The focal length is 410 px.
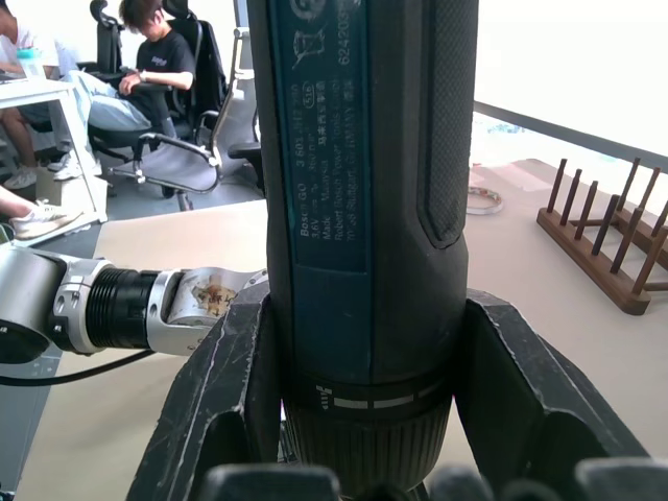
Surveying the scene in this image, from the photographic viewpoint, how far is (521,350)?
0.065 metres

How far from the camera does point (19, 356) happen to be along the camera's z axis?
0.290m

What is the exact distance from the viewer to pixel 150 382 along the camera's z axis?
350mm

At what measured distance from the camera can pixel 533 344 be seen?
67mm

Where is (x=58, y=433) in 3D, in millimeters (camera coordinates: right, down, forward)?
(-208, 143, 309)

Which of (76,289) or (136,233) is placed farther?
(136,233)

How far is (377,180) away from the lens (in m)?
0.061

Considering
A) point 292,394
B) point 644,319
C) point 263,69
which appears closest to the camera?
point 263,69

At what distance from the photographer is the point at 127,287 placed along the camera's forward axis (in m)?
0.293

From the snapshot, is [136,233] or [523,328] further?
[136,233]

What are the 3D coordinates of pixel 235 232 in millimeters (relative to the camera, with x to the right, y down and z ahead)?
(-140, -20, 594)

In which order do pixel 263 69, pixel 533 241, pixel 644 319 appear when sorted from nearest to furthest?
pixel 263 69, pixel 644 319, pixel 533 241

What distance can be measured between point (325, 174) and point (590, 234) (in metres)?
0.612

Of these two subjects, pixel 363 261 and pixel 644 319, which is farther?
pixel 644 319

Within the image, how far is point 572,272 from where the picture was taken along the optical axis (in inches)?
19.72

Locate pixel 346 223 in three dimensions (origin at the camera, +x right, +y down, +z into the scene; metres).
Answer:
(0.002, -0.003, 0.064)

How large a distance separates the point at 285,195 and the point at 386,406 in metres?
0.042

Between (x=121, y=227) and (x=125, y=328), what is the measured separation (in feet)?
1.193

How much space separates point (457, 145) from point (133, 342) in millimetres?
297

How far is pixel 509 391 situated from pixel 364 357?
0.024m

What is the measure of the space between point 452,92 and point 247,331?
2.00 inches

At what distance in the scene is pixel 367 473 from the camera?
0.275 feet

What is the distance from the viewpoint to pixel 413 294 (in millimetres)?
67
